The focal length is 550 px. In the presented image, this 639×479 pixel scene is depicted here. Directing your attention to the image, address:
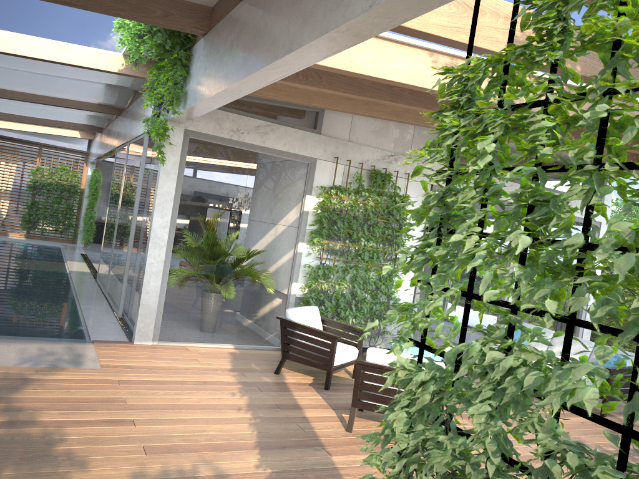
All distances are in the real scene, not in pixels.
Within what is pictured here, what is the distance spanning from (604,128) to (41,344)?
19.9ft

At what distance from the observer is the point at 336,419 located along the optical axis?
5.08 meters

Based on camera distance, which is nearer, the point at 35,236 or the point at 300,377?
the point at 300,377

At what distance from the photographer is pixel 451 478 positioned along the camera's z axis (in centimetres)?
181

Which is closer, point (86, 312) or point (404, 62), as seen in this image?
point (404, 62)

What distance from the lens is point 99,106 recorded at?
445 inches

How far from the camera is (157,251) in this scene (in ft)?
21.9

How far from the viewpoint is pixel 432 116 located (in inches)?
78.2

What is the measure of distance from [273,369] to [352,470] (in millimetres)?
2569

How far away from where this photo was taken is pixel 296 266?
752 cm

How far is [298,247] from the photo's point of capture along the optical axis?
7.51 metres

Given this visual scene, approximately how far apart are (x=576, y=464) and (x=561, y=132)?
2.94ft

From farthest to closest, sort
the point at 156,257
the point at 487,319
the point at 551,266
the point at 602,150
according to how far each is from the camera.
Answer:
the point at 487,319 → the point at 156,257 → the point at 551,266 → the point at 602,150

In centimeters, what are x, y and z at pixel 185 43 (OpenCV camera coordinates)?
(-142, -208, 585)

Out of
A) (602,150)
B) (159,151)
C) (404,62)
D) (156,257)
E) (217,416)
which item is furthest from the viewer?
(156,257)

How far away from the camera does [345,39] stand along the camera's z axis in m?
2.93

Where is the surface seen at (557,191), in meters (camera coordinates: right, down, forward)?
(4.14, -0.84, 9.63)

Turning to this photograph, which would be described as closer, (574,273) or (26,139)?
(574,273)

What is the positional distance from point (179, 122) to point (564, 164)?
5.76 m

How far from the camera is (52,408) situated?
169 inches

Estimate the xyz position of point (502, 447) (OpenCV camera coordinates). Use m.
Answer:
(0.54, 0.61, 1.64)

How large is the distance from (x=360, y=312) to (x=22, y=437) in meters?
4.94

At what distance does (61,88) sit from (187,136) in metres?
4.52
